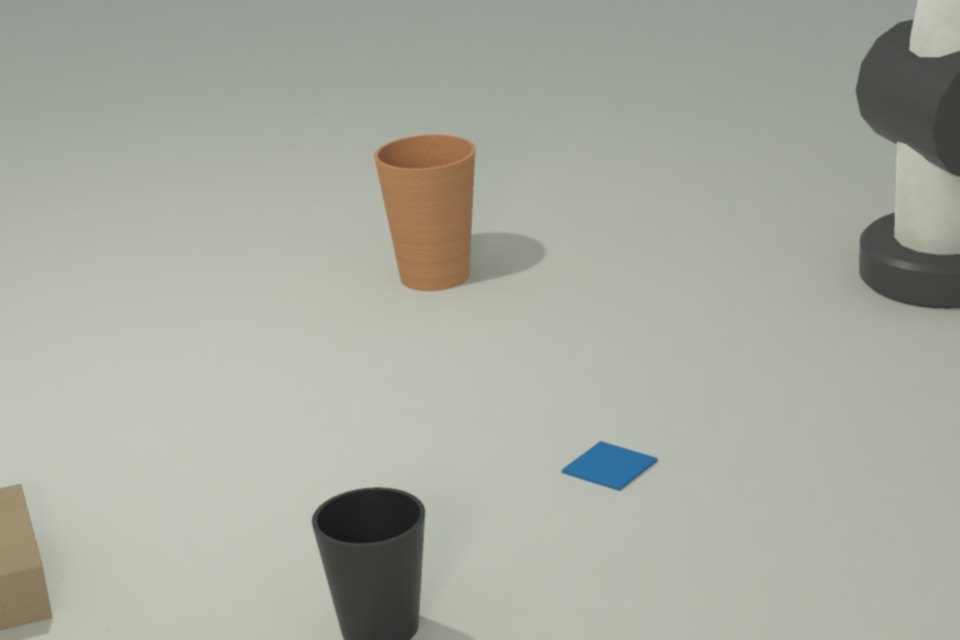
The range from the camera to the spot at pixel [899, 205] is 149 cm.
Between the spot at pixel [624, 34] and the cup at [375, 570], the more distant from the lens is the spot at pixel [624, 34].
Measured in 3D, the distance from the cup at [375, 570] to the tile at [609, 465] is 25 cm.
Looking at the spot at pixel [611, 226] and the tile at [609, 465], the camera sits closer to the tile at [609, 465].
